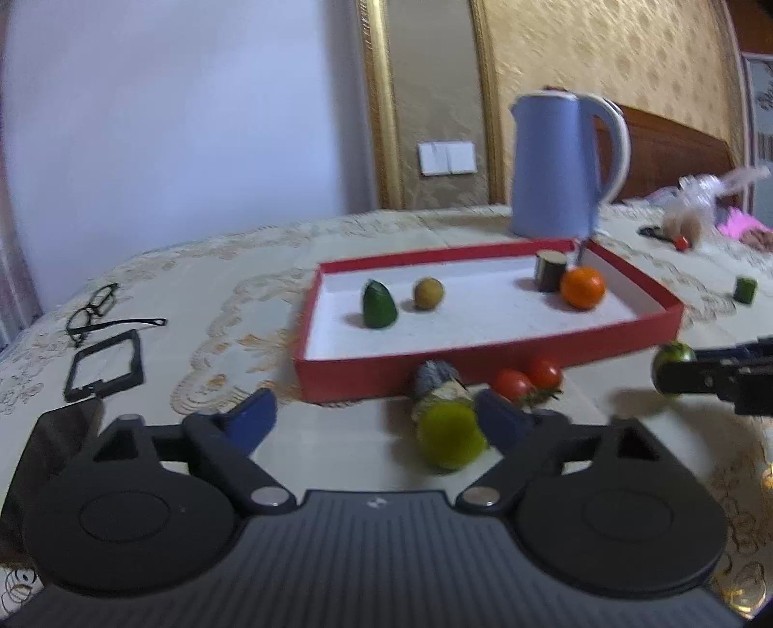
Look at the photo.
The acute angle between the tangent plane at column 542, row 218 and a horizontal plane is 87 deg.
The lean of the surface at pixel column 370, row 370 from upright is 2 deg.
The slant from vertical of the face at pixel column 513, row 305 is 88 deg.
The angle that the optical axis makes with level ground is 27 deg.
